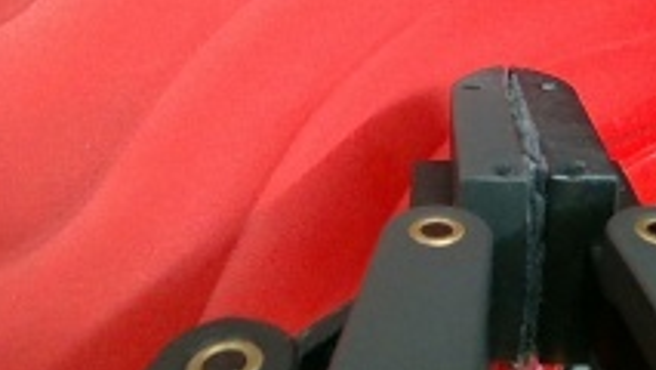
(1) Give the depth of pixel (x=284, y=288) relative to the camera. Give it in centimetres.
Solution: ~9.9 centimetres.
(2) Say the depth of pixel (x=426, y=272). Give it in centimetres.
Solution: ~6.8 centimetres.
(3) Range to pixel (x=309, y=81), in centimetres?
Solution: ~12.3 centimetres.
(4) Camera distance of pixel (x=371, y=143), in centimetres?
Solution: ~11.9 centimetres.
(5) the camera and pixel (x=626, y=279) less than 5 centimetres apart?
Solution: No.
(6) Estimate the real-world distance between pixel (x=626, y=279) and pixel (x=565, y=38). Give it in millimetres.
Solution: ~84 millimetres.
